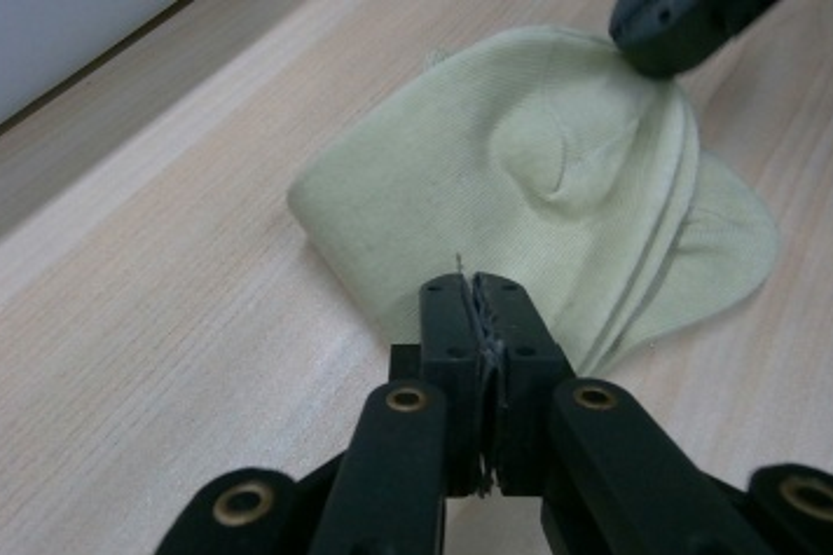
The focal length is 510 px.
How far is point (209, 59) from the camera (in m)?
0.161
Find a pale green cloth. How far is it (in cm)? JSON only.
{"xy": [522, 167], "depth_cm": 10.9}
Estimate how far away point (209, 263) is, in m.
0.127
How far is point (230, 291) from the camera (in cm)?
12.4
